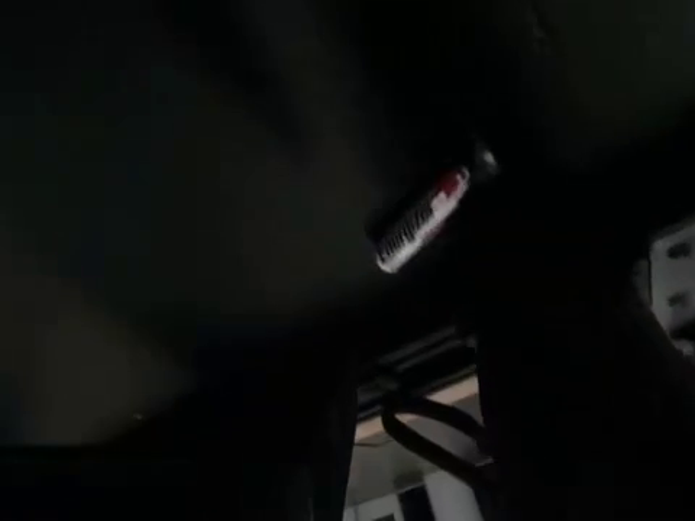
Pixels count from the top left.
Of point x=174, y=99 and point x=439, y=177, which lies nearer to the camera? Point x=174, y=99
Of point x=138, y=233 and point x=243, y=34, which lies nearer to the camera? Point x=243, y=34
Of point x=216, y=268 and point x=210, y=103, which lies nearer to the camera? Point x=210, y=103
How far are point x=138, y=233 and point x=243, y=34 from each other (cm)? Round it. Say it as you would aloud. Five centimetres
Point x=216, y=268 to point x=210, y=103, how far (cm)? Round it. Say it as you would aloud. Five centimetres
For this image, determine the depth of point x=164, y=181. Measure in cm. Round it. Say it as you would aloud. Ten centimetres
